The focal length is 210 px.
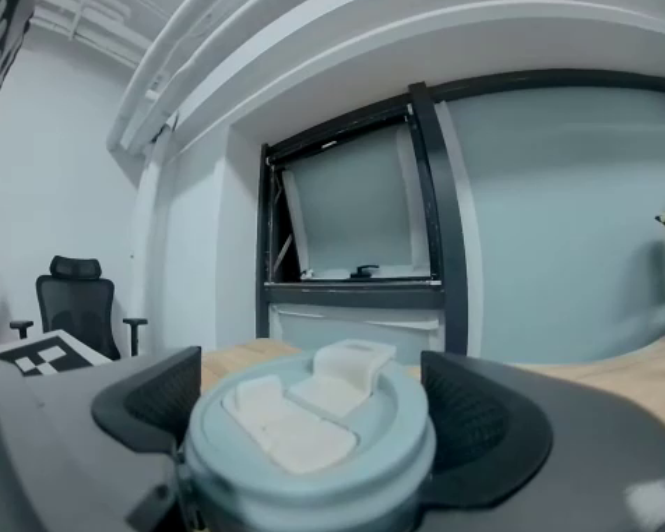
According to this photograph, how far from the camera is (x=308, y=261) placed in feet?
4.441

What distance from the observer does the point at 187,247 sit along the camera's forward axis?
104.8 centimetres

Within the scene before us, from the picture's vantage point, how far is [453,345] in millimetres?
683

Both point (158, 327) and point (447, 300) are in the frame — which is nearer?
point (447, 300)

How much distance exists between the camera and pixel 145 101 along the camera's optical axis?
842mm

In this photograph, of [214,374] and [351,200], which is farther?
[351,200]

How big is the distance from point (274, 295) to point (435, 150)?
102.0cm

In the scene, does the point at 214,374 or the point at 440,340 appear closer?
the point at 214,374

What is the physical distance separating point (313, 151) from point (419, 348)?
1.079 metres

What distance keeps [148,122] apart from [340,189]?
1.394 metres

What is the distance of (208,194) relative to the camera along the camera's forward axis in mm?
974

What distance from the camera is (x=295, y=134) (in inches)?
43.38

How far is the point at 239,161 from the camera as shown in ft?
3.319

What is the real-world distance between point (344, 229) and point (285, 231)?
0.368 meters

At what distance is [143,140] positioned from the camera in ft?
3.417

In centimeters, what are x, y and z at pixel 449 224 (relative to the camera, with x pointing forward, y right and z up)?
(70.6, 41.8, 14.3)

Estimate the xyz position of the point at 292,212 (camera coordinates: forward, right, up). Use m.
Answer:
(1.275, -0.247, 0.334)

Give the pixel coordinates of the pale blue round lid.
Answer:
(275, 440)
